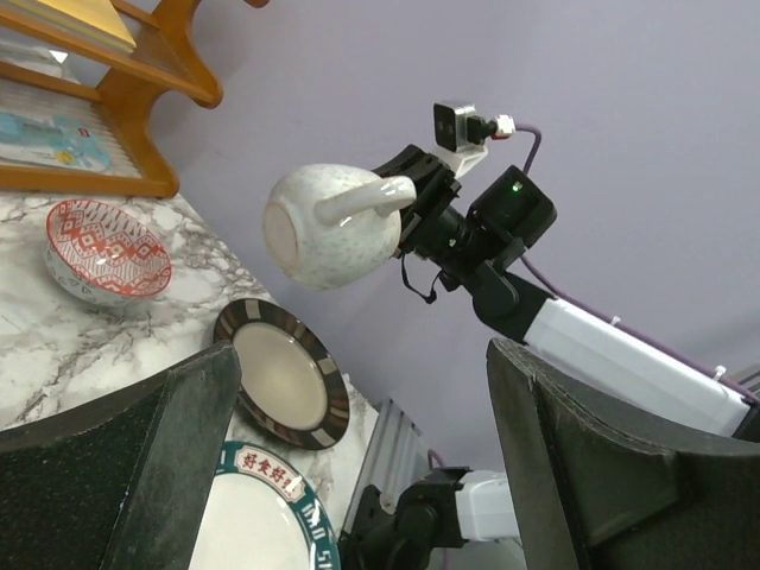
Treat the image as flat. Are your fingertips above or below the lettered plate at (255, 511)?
The fingertips appear above the lettered plate at (255, 511) in the image.
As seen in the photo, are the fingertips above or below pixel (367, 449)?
The fingertips appear above pixel (367, 449) in the photo.
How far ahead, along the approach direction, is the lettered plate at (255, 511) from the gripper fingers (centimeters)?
The lettered plate at (255, 511) lies ahead of the gripper tips, along the gripper axis, by 4.1 cm.
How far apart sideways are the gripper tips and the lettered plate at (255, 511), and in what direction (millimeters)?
The lateral shift required before the jaws line up with the lettered plate at (255, 511) is 114 mm to the left.
